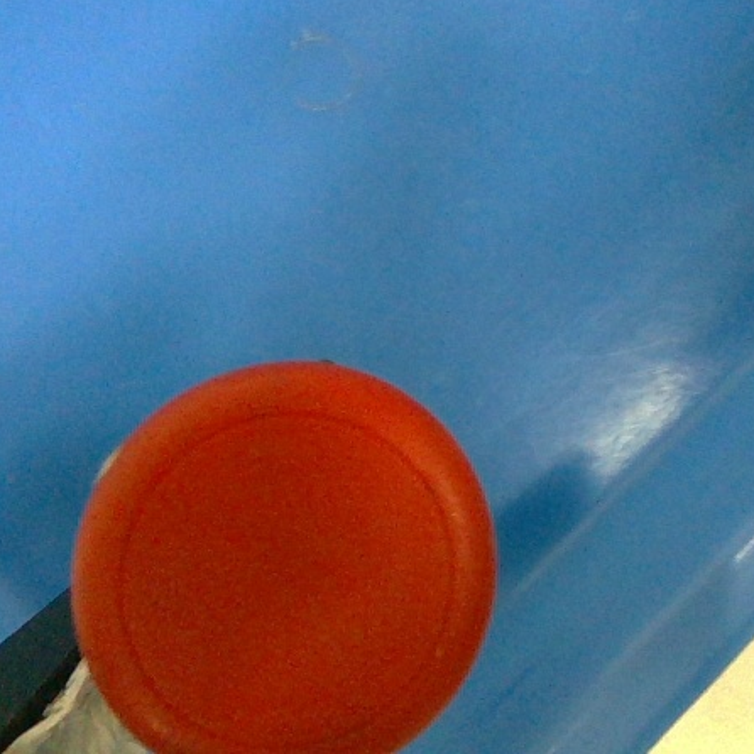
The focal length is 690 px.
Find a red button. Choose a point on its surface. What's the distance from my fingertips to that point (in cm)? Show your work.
Where the fingertips would meet: at (494, 521), depth ≈ 10.0 cm
Red button: at (283, 553), depth ≈ 6.0 cm
Forward = object depth - fingertip depth = 6.0 - 10.0 = -4.0 cm
Right of the fingertips ≈ -2.2 cm
Down from the fingertips ≈ -0.6 cm
Distance = √(forward² + right² + down²) = √((-4.0)² + (-2.2)² + (-0.6)²) = 4.6 cm
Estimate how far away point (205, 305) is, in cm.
13.0
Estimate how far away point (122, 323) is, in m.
0.128
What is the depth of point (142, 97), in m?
0.132
